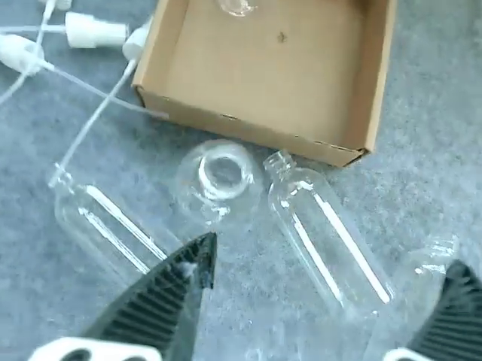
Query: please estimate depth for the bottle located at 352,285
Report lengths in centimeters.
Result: About 23.2 cm.
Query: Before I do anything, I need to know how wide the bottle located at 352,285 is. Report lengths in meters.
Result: About 0.044 m.
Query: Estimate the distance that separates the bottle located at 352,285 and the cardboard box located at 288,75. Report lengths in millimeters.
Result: About 161 mm.
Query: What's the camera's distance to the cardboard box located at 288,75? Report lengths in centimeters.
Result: About 26.3 cm.
